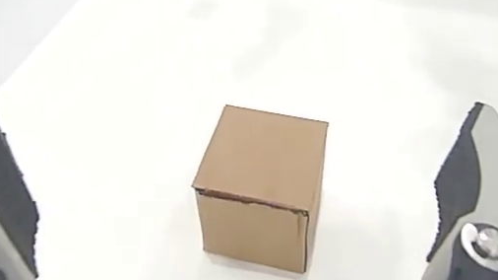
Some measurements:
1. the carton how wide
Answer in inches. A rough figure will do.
I'd put it at 3 inches.
